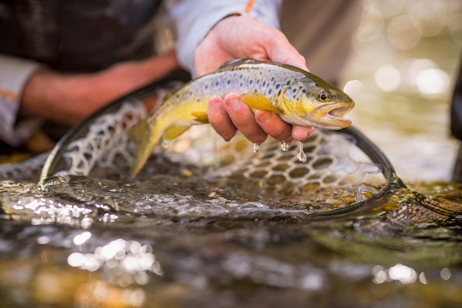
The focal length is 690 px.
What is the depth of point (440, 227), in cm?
58.9
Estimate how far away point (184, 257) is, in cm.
53.5
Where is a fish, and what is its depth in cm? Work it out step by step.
Location: (253, 92)
Opposite edges: (129, 129), (337, 88)
Apparent size = sqrt((337 - 129)^2 + (129 - 88)^2) = 212 px
Physical size ≈ 20.0 cm
Distance from the camera = focal length * physical size / apparent size = 690 * 20.0 / 212 = 65.1 cm
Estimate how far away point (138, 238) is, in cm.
55.5
